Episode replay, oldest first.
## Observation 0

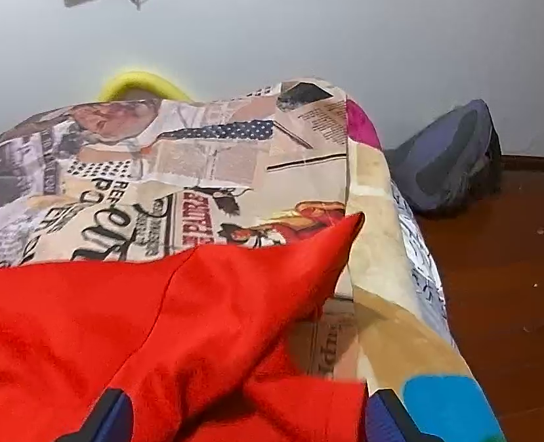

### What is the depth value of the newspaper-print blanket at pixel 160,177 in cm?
62.7

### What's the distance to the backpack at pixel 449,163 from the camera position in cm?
123.9

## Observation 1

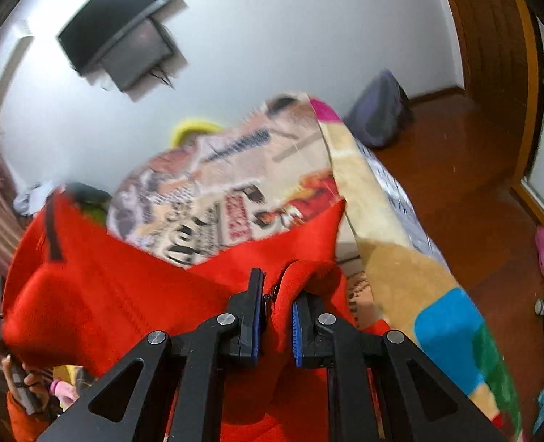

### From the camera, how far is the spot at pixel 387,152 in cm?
105.5

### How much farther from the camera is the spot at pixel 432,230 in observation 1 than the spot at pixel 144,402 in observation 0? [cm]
51.2

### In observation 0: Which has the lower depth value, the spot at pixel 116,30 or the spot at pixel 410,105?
spot at pixel 116,30

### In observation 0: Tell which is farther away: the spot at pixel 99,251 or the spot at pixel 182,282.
spot at pixel 99,251

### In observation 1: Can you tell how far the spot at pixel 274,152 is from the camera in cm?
52.5

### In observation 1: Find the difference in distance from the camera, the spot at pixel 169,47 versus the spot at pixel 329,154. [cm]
31.1

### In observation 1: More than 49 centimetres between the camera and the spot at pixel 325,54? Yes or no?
yes

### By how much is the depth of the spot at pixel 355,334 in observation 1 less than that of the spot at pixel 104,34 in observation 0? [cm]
116.6

